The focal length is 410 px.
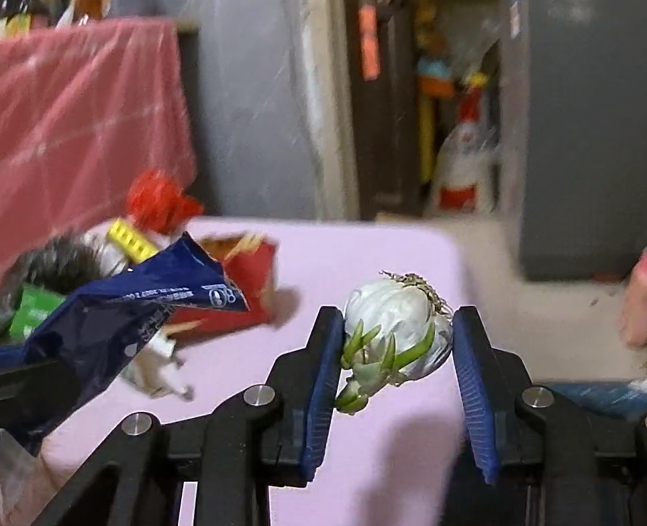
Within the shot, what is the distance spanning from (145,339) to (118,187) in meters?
0.47

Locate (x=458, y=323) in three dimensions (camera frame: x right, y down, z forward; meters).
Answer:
(0.036, 0.017, 0.108)

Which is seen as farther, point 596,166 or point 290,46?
point 596,166

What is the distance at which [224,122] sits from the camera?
0.70 meters

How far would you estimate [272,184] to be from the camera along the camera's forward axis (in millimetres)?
733

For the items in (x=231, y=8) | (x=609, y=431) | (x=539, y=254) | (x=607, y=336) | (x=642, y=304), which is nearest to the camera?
(x=609, y=431)

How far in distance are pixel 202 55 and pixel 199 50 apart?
11 millimetres

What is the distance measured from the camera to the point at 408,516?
5.54 inches

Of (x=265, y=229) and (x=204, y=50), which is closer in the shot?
(x=265, y=229)

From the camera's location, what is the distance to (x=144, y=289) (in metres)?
0.13

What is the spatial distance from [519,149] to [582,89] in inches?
9.65

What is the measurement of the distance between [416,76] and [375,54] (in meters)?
0.17

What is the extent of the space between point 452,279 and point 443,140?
1317 millimetres

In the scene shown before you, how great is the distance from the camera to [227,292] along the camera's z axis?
147mm

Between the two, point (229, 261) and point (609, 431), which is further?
point (229, 261)

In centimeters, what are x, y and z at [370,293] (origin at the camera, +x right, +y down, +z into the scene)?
(1.3, 0.9, 12.0)

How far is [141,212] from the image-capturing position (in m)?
0.40

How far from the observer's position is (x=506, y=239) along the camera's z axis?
1.28 meters

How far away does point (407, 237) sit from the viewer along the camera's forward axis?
35.5cm

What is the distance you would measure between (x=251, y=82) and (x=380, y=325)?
64.3 cm

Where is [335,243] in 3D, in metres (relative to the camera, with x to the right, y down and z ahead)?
(0.011, -0.017, 0.366)

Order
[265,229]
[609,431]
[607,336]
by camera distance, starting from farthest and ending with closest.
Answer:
[607,336]
[265,229]
[609,431]

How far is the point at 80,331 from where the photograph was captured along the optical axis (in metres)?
0.12
